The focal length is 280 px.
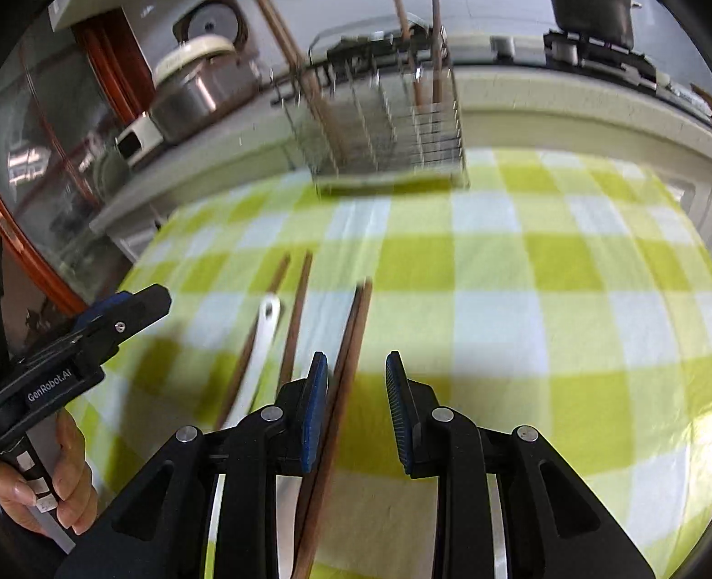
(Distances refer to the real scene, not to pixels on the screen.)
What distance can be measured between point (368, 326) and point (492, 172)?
0.209 metres

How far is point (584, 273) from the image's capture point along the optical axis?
0.491ft

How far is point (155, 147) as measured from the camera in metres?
0.630

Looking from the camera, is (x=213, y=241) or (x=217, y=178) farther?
(x=217, y=178)

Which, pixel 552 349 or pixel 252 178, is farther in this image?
pixel 252 178

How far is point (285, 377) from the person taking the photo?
0.169 metres

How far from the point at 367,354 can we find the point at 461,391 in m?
0.060

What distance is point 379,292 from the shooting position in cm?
19.2

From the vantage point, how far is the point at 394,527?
9.7cm

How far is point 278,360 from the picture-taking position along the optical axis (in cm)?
18.0

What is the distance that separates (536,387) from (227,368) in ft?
0.665

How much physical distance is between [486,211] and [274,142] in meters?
0.269

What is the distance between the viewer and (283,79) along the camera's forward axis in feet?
2.311

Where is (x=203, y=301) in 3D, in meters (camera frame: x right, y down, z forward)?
(-0.150, 0.012, 0.247)

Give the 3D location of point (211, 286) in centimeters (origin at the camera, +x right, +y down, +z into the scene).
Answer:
(-14.7, -0.4, 26.0)

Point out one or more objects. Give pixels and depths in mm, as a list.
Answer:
- white spoon (262, 343): 187 mm

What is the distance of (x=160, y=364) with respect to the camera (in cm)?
21.1

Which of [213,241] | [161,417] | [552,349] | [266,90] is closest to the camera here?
[552,349]
